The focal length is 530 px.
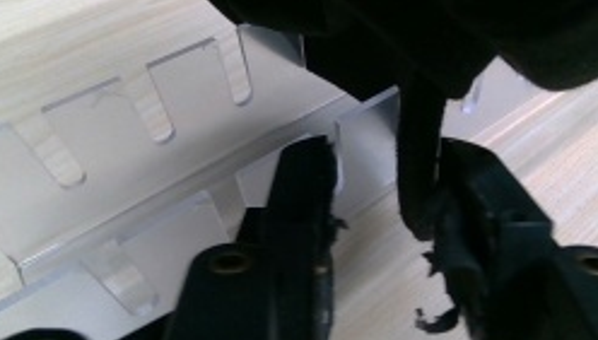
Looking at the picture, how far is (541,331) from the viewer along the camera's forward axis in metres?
0.08

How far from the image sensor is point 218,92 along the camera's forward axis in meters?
0.22

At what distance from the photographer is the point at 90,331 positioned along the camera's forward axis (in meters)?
0.16

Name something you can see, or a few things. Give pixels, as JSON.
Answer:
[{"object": "clear acrylic stand", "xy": [141, 167]}]

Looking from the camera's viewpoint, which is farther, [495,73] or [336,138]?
[495,73]

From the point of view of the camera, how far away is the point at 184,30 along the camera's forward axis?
323 millimetres

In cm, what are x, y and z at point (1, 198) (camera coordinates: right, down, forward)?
(-10.4, 1.0, 19.3)

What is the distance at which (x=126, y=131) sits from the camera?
20.6 centimetres

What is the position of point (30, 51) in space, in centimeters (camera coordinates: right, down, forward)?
(-15.5, -6.9, 31.3)

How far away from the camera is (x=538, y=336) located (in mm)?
77

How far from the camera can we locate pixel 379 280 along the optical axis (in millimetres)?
211

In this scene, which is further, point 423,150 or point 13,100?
point 13,100

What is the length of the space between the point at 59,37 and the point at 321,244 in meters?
0.29

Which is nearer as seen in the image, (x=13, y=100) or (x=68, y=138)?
(x=68, y=138)

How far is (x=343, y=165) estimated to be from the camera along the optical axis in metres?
0.19

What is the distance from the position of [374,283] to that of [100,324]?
0.336 feet

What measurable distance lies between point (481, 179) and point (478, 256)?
0.56 inches

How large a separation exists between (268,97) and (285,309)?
17.3 cm
